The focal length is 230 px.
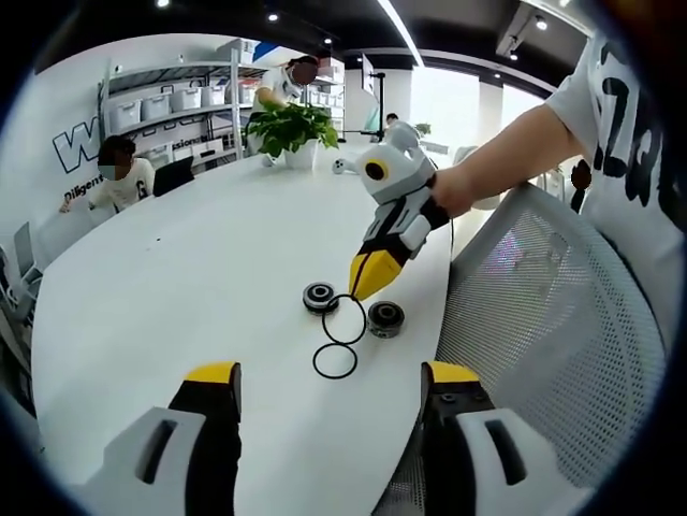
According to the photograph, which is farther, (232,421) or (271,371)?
(271,371)

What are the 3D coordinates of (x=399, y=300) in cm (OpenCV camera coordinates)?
(7.7, 5.1, 28.7)

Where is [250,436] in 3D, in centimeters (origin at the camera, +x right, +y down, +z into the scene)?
(-7.8, 15.3, 14.2)

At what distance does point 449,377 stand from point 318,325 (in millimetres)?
185

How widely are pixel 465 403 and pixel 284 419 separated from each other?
0.528 feet

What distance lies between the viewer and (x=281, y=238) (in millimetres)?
411

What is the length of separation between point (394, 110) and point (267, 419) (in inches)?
222.24

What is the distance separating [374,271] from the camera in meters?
0.194

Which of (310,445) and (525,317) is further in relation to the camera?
(525,317)

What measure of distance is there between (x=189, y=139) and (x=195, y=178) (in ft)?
5.944

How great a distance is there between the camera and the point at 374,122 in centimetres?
183.7

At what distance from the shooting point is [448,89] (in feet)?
11.705

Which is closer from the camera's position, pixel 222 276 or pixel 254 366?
pixel 254 366

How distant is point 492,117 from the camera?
3441 millimetres

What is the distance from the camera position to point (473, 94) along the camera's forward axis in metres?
3.354

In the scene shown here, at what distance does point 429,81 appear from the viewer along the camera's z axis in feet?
11.901

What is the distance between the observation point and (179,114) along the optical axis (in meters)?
1.334

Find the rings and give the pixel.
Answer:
(335, 362)

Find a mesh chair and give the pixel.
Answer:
(538,323)
